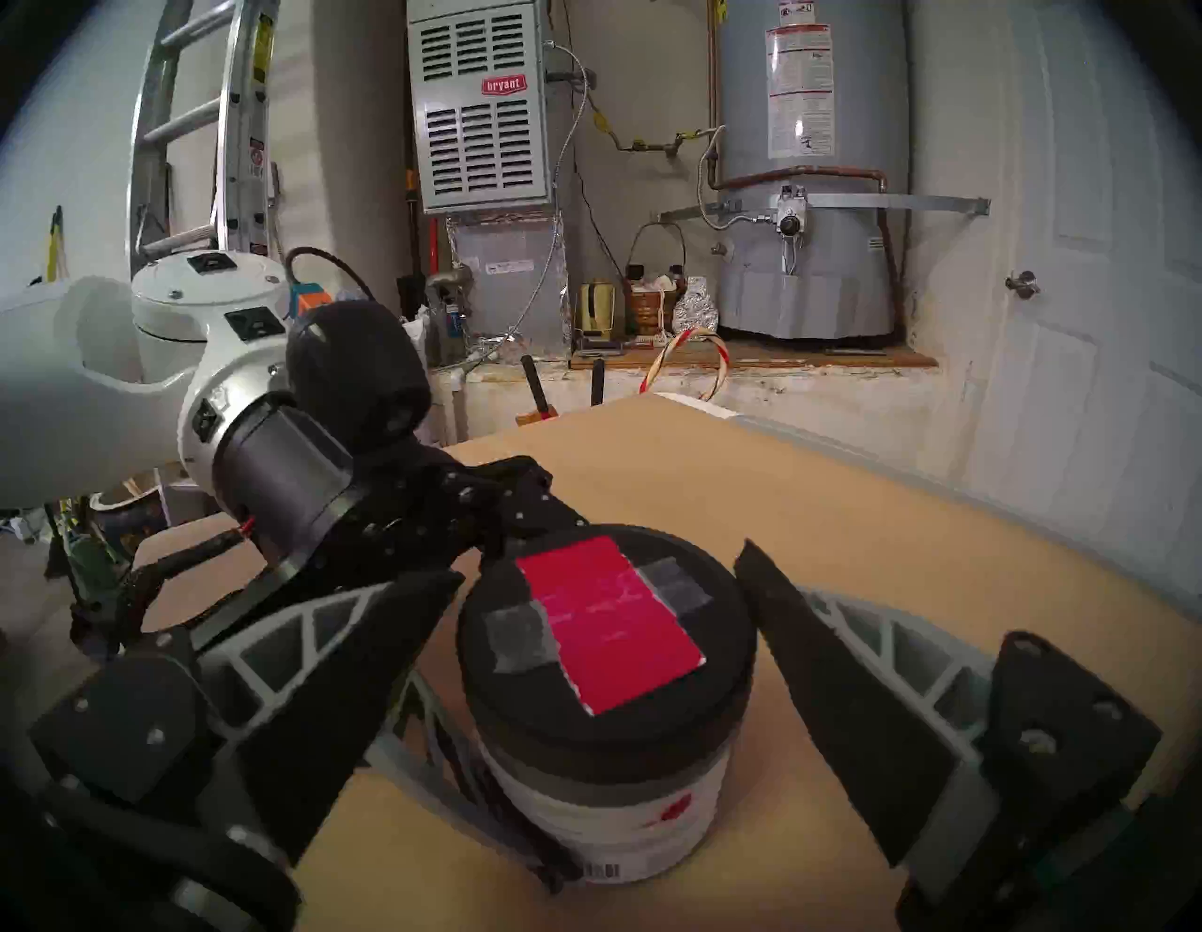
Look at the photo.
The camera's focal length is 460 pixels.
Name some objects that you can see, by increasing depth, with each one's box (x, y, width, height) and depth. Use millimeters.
black-lidded white jar: [457, 525, 300, 358]; 83 mm
gray water heater: [716, 0, 193, 339]; 1087 mm

